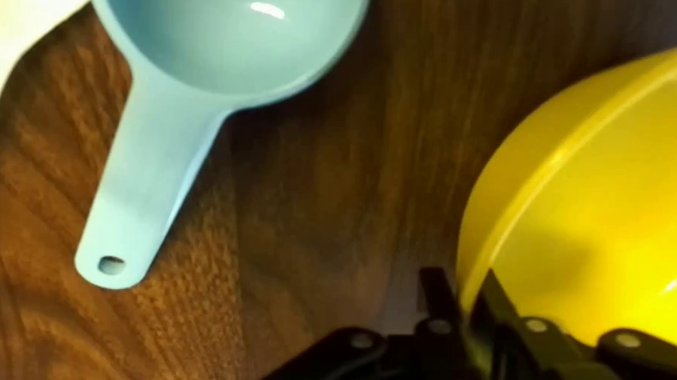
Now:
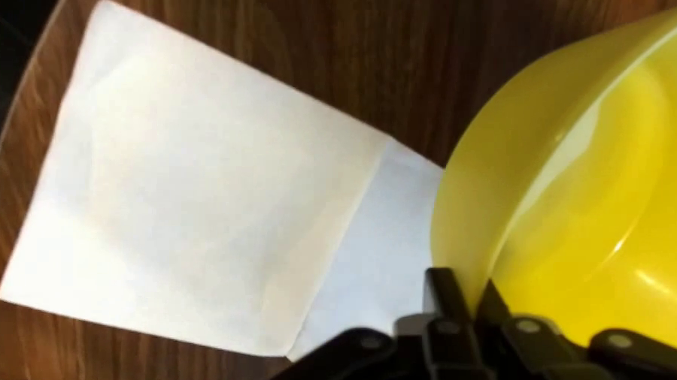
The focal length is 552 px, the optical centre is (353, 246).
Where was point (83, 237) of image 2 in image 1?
out of view
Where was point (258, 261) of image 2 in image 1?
out of view
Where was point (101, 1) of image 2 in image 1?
out of view
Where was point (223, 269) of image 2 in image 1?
out of view
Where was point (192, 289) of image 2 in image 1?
out of view
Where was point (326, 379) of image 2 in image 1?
on the gripper
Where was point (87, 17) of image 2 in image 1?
out of view
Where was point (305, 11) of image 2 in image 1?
out of view
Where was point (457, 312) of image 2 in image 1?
on the gripper
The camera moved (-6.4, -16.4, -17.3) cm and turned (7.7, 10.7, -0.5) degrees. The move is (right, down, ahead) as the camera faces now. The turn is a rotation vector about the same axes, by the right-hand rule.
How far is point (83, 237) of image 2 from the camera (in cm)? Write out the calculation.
Match in image 1: out of view, so can't triangulate
Estimated depth ≈ 21.9 cm
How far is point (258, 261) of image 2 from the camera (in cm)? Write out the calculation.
Match in image 1: out of view, so can't triangulate
Estimated depth ≈ 25.1 cm
